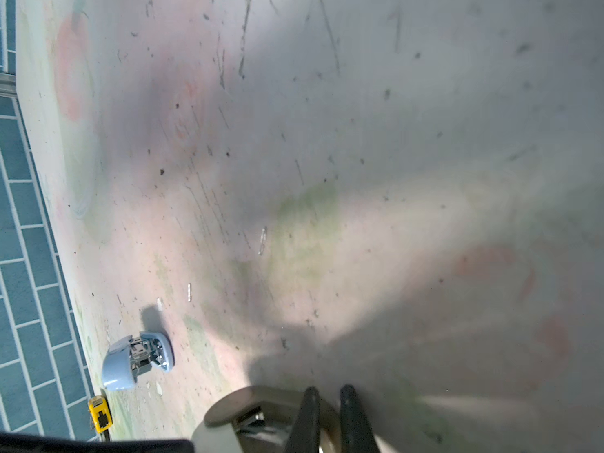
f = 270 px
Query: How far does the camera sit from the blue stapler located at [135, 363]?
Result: 20.4 cm
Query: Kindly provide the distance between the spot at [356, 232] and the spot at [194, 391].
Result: 18.3 cm
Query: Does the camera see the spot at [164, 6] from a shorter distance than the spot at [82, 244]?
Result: Yes
